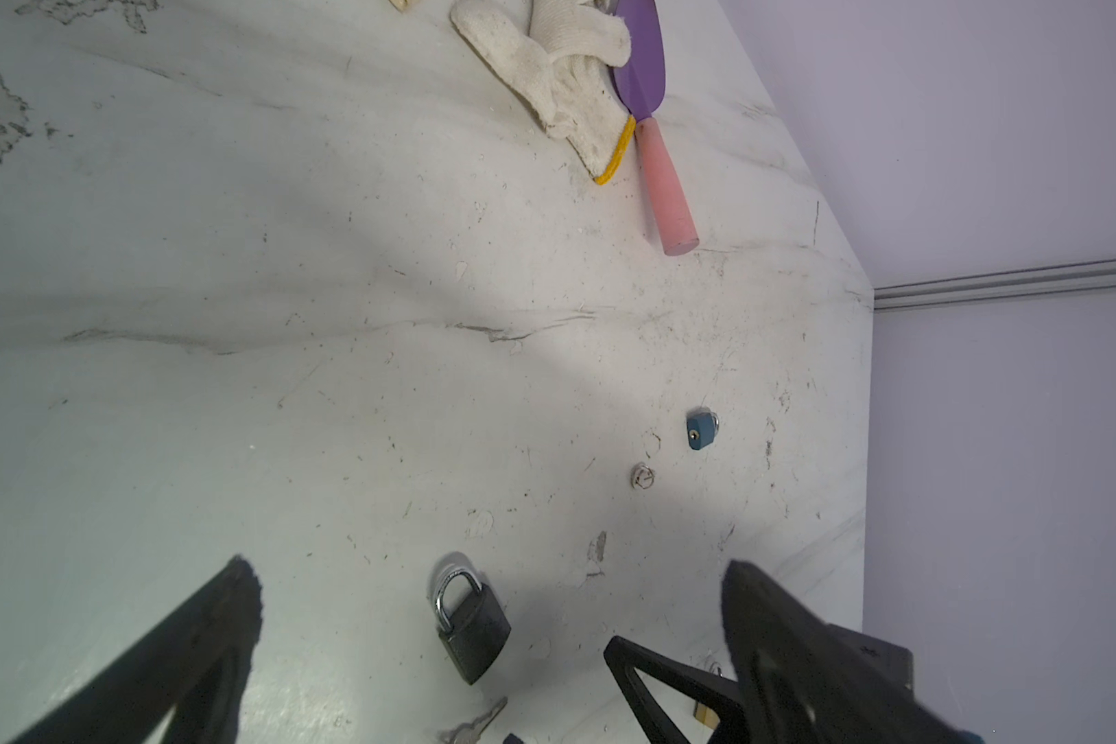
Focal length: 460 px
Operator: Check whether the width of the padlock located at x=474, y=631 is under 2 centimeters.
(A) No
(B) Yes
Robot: (A) No
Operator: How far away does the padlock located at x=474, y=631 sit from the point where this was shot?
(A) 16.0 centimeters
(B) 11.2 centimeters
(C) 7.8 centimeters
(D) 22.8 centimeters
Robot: (D) 22.8 centimeters
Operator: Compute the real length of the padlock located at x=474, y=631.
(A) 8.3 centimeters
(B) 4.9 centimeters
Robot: (B) 4.9 centimeters
